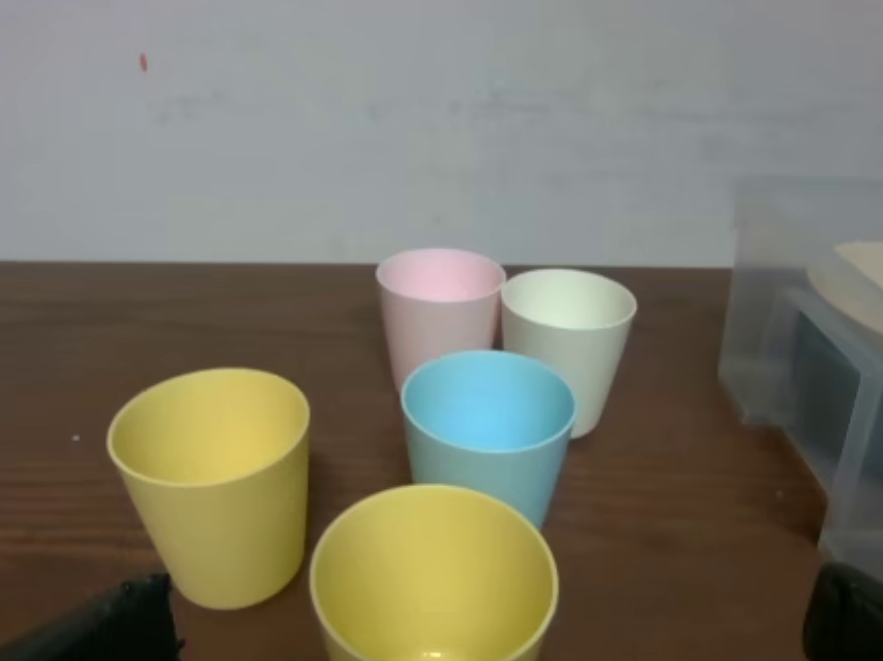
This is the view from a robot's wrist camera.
Query: If x increases rightward in the image, is the image x of the yellow cup at <209, 439> minus the image x of the blue cup at <488, 407> positive or negative?
Result: Negative
Query: If a robot that mixes up left and right were told to grab the one on the left in this view, which of the blue cup at <488, 407> or the yellow cup at <209, 439> would it grab?
Result: The blue cup
